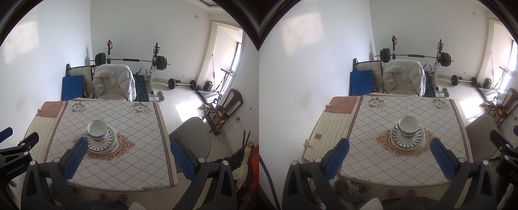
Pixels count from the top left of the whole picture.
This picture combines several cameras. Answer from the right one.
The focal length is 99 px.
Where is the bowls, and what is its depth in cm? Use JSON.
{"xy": [408, 127], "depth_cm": 51.9}
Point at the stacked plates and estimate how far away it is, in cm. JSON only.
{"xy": [408, 140], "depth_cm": 56.2}
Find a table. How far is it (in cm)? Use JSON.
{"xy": [372, 161], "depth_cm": 51.0}
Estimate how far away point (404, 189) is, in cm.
88.2
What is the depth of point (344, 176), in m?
0.444
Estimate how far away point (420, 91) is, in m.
1.302
